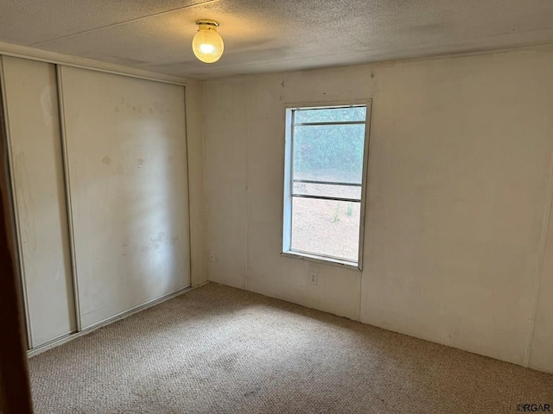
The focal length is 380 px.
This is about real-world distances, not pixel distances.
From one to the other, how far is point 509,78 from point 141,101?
2.92 meters

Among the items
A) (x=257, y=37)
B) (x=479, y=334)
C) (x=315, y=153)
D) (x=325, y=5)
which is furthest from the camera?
(x=315, y=153)

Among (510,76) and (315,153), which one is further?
(315,153)

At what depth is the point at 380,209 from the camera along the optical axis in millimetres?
3131

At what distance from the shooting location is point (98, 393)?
2334 mm

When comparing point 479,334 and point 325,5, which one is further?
point 479,334

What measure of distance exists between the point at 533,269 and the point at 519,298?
234 millimetres

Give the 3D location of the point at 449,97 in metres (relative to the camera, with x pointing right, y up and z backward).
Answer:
(1.26, 0.80, -2.75)

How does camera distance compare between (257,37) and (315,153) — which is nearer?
(257,37)

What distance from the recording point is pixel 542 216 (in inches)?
99.4

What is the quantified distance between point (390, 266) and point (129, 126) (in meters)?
2.56

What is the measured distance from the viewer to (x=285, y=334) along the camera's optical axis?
313 centimetres

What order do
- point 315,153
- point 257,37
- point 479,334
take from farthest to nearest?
point 315,153, point 479,334, point 257,37

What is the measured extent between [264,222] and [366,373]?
172cm

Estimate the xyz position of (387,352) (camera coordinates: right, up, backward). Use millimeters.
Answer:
(844, -1107, -2859)

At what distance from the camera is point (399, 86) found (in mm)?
2932

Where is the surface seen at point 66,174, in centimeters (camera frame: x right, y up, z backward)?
(-162, 25, -289)

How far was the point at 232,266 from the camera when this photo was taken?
4.09 m

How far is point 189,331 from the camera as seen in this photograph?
124 inches

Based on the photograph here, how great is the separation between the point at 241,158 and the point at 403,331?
2201mm

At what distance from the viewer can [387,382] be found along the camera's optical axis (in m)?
2.49

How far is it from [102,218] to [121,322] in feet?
3.04

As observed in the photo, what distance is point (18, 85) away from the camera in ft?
8.45
